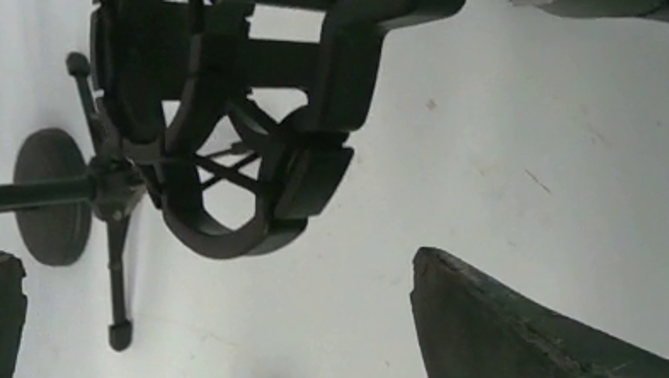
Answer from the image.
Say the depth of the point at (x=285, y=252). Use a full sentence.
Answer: In camera coordinates, the point at (x=285, y=252) has a depth of 0.395 meters.
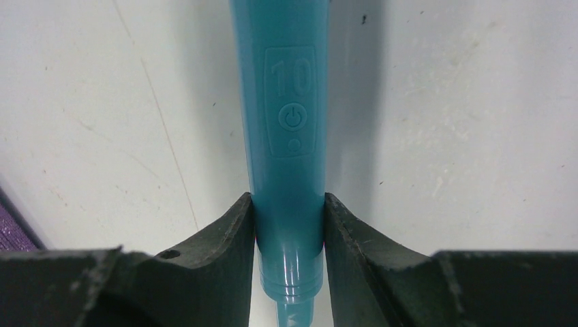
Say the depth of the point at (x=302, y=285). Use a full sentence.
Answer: In camera coordinates, the point at (x=302, y=285) has a depth of 0.134 meters.
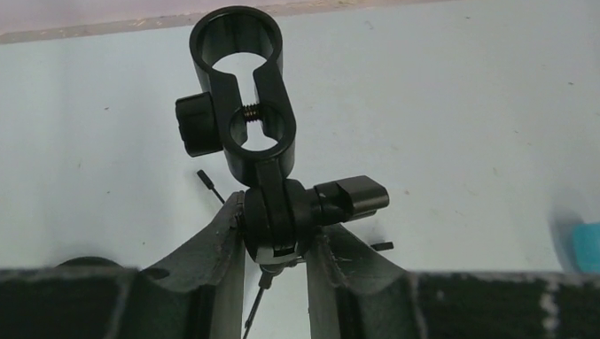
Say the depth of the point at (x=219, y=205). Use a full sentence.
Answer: In camera coordinates, the point at (x=219, y=205) has a depth of 0.411 meters.
